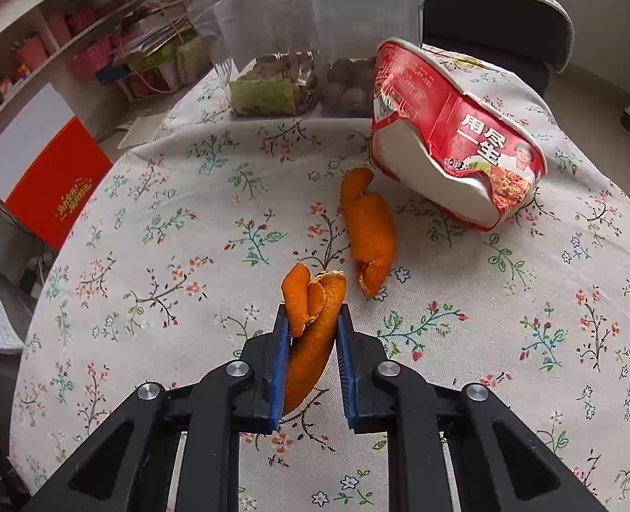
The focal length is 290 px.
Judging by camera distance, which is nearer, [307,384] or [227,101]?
[307,384]

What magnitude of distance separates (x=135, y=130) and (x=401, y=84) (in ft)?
3.414

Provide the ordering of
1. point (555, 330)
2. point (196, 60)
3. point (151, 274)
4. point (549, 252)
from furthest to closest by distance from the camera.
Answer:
point (196, 60) → point (151, 274) → point (549, 252) → point (555, 330)

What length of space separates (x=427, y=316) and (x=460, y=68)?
0.280 meters

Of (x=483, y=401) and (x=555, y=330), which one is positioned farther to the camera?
(x=555, y=330)

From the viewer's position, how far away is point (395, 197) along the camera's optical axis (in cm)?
19.2

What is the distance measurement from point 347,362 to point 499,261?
0.130m

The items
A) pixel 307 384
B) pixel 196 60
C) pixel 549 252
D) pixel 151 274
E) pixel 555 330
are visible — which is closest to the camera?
pixel 307 384

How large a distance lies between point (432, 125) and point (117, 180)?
311 mm

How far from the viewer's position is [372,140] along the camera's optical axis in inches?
5.95

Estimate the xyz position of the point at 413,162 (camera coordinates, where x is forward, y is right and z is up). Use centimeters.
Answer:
(14.0, 5.1, 4.8)

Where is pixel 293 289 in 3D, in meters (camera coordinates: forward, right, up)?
(0.118, -0.009, -0.014)

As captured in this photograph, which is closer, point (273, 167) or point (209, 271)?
point (209, 271)

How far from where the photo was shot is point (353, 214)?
0.169 meters

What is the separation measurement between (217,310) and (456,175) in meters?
0.159

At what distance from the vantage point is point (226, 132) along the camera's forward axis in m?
0.236

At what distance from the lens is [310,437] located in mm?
131

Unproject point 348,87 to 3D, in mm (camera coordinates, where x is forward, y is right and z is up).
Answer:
(217, 29, 143)

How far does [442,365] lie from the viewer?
0.450ft

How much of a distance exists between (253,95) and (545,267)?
280mm

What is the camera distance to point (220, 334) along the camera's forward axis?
0.165m

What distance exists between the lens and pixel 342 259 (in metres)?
0.176

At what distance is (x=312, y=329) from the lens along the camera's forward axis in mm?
110
